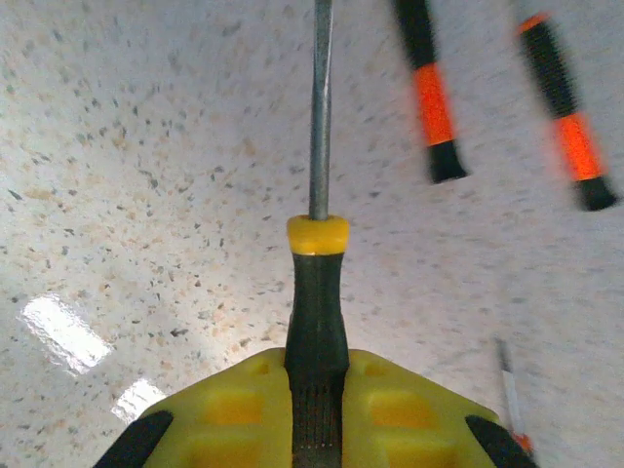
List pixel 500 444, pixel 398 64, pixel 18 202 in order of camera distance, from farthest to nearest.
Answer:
pixel 398 64 → pixel 18 202 → pixel 500 444

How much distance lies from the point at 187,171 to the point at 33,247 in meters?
0.061

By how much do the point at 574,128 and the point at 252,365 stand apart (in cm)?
18.1

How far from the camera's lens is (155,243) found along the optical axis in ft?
0.476

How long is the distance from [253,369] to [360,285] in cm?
9.2

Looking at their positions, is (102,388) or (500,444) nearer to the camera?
(500,444)

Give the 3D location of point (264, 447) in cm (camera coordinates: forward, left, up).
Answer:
(5.5, 0.7, -3.1)

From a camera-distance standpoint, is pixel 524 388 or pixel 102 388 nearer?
pixel 102 388

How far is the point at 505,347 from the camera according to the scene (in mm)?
186

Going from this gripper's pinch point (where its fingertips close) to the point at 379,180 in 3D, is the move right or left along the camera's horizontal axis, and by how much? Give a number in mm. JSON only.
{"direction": "right", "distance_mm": 28}

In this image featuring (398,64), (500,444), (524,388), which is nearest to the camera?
(500,444)

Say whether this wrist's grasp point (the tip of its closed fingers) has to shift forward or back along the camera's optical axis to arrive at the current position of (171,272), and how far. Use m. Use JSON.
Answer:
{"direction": "forward", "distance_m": 0.054}

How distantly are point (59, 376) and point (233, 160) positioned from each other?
104 mm

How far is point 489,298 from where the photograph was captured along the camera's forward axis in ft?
0.595

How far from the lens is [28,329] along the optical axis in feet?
0.449

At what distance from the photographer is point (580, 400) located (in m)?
0.199

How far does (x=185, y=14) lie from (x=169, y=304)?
0.111 metres

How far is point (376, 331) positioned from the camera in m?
0.169

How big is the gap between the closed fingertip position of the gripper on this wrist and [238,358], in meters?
0.072

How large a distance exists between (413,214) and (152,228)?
10.9 cm

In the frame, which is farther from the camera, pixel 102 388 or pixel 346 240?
pixel 102 388

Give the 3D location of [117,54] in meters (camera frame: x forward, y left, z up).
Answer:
(0.138, 0.071, 0.066)

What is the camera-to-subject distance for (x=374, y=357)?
85mm

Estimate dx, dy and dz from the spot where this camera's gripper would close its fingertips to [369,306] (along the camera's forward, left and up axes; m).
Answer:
(0.074, -0.024, 0.002)

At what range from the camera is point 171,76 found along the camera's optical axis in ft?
0.467

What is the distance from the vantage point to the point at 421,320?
0.174 meters

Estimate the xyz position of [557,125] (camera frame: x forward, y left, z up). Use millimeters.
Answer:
(178, -116, 51)
